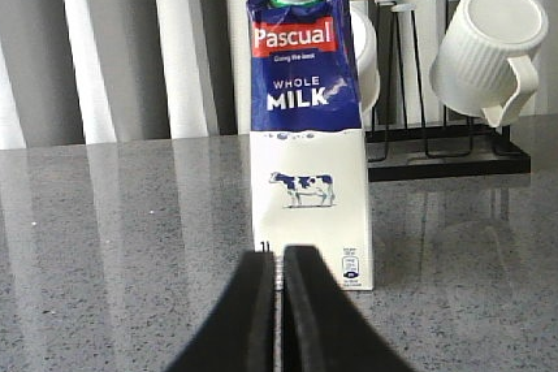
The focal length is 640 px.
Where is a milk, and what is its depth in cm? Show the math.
Position in the image: (311, 134)
Endpoints: (250, 133), (360, 127)
Size in pixels = √((360 - 250)² + (133 - 127)²) = 110 px
Real size ≈ 6.5 cm
Depth = focal length × real size / size in pixels = 640 × 6.5 / 110 = 37.8 cm
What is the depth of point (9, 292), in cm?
44.5
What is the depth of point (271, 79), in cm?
36.7
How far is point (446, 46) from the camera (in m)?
0.58
